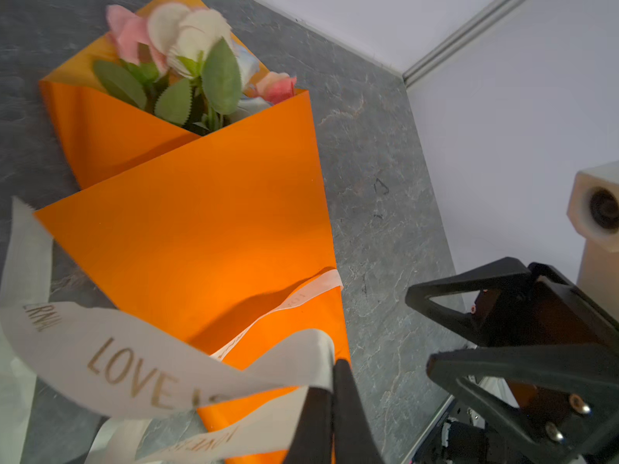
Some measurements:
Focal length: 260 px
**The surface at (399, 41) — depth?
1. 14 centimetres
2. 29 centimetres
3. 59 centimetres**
3

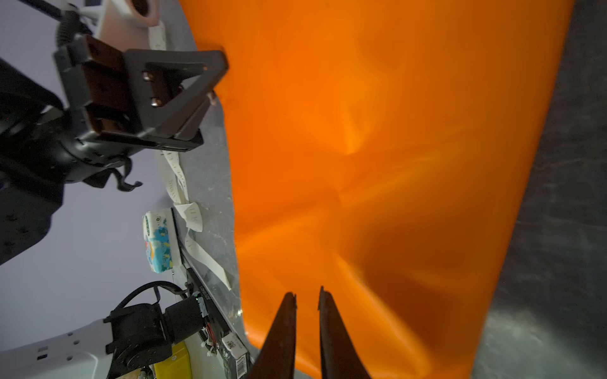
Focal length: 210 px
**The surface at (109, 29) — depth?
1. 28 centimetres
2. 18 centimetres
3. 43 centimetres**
2

